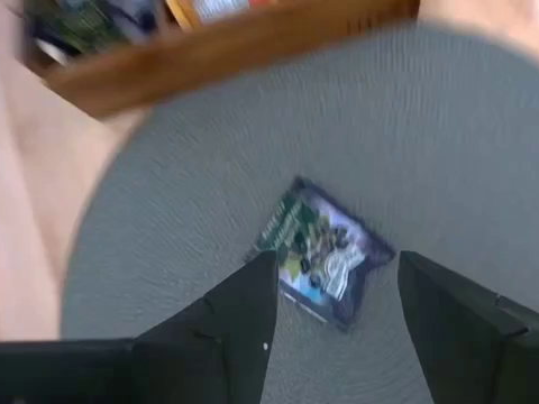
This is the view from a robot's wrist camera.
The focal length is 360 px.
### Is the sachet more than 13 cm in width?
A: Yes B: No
B

